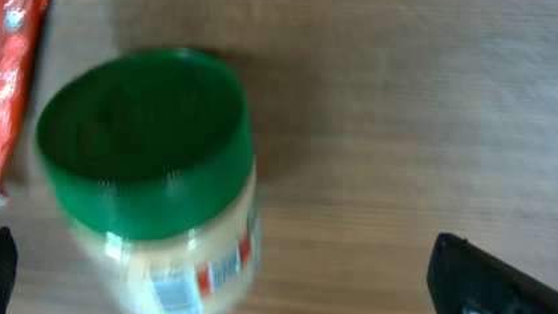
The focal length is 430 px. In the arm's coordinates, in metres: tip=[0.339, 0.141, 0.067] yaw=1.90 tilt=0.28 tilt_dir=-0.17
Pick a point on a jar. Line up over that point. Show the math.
Jar: at (144, 141)
Going straight down, the gripper lands at: (238, 146)
Gap right in the picture ≈ -0.027 m
Gap up in the picture ≈ 0.000 m
Picture right, in the arm's axes = (cos(yaw), sin(yaw)) = (cos(1.90), sin(1.90)) = (-0.323, 0.946)
Picture up, in the arm's axes = (-sin(yaw), cos(yaw)) = (-0.946, -0.323)
Move = gap right × picture right + gap up × picture up = -0.027 × (-0.323, 0.946) + 0.000 × (-0.946, -0.323) = (0.009, -0.026) m
New position = tip + move = (0.339, 0.141) + (0.009, -0.026) = (0.348, 0.115) m
Distance to move = √(0.009² + (-0.026)²) = 0.028 m
Lined up to begin with (within 0.02 m)? 0.028 ≥ 0.02, so no
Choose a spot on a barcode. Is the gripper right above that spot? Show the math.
Barcode: at (177, 293)
Going straight down, the gripper lands at: (238, 146)
Gap right in the picture ≈ -0.016 m
Gap up in the picture ≈ -0.045 m
Picture right, in the arm's axes = (cos(yaw), sin(yaw)) = (cos(1.90), sin(1.90)) = (-0.323, 0.946)
Picture up, in the arm's axes = (-sin(yaw), cos(yaw)) = (-0.946, -0.323)
Move = gap right × picture right + gap up × picture up = -0.016 × (-0.323, 0.946) + (-0.045) × (-0.946, -0.323) = (0.048, -0.001) m
New position = tip + move = (0.339, 0.141) + (0.048, -0.001) = (0.387, 0.140) m
Distance to move = √(0.048² + (-0.001)²) = 0.048 m
Lined up (within 0.02 m)? 0.048 ≥ 0.02, so no
